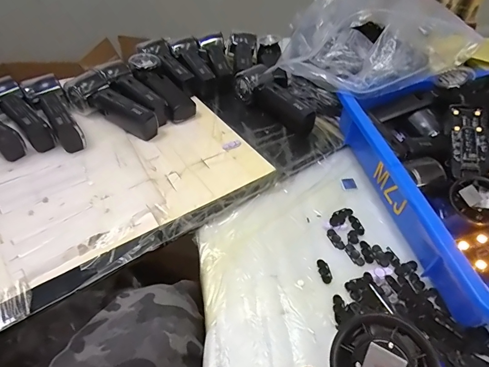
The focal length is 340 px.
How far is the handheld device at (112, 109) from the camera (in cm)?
52.4
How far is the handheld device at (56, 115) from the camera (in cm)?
50.3
